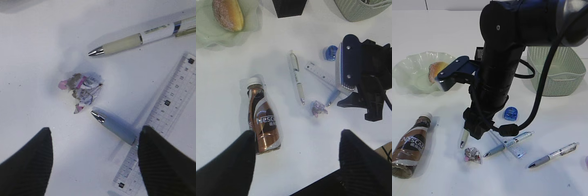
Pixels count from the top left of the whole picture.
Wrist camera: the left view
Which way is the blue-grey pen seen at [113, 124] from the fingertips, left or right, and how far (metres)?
Probably 0.022 m right.
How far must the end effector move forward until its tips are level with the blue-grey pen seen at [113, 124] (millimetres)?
79 mm or so.
